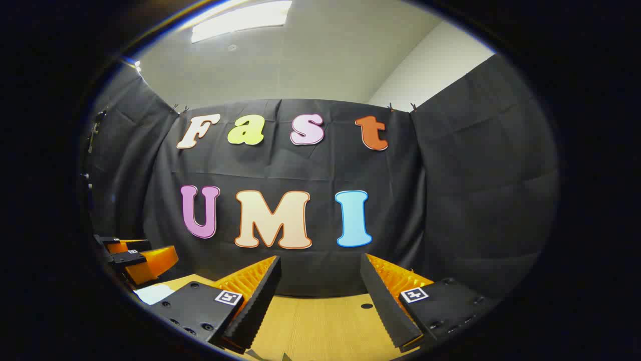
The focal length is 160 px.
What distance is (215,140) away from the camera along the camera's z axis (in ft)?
2.54

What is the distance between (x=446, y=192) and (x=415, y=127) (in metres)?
0.58

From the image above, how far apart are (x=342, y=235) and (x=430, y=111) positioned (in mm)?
1076

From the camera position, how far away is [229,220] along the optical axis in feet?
2.19

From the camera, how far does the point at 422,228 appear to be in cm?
78.5

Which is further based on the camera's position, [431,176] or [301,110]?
[301,110]

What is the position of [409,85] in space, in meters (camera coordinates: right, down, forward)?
(0.909, -1.150, 1.152)

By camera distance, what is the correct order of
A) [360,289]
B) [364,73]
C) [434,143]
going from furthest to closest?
[364,73] > [434,143] > [360,289]

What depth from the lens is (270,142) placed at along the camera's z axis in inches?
32.03

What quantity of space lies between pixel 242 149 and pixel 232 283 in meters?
0.84

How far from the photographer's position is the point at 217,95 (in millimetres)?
1785

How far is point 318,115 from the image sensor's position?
0.91 meters

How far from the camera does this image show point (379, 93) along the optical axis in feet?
5.81

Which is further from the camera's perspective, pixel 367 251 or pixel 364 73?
pixel 364 73

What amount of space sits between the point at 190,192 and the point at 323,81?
2.17 meters

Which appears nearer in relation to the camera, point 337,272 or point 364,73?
point 337,272

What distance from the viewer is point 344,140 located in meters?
0.87

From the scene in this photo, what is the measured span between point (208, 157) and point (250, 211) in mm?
437

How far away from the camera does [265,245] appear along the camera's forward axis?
0.67 metres

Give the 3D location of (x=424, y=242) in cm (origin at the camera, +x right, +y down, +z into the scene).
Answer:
(61.7, 39.6, 75.4)

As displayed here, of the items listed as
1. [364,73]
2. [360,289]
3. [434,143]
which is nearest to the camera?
[360,289]

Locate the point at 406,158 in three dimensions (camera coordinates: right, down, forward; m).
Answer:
(0.527, -0.180, 0.881)

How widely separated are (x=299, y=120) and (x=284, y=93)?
1.66 metres
